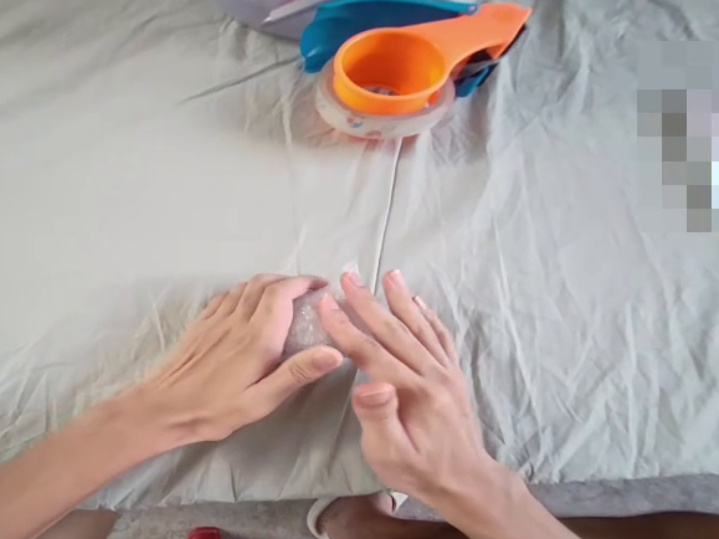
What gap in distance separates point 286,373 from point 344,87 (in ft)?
0.883

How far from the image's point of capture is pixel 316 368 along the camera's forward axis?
0.656ft

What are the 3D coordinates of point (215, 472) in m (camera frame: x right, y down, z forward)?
(-0.091, 0.179, 0.223)

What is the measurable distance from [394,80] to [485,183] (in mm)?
132

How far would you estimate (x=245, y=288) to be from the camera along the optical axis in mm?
241

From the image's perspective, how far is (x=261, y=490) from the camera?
0.756 ft

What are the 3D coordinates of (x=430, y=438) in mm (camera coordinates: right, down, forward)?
(35, 112, 198)

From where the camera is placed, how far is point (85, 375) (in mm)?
223

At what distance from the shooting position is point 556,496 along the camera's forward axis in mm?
855

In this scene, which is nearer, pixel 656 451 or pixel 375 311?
pixel 375 311

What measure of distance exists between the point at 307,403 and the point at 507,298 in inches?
7.45

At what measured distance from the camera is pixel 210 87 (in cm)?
34.2

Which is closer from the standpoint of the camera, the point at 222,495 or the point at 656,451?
the point at 222,495

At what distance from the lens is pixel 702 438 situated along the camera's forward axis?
1.160 feet

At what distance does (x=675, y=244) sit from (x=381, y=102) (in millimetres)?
285

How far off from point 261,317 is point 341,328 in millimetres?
46

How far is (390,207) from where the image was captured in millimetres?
346

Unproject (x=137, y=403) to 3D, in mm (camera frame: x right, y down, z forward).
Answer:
(-123, 100, 188)

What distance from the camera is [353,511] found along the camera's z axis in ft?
1.953

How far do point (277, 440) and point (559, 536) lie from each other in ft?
0.566
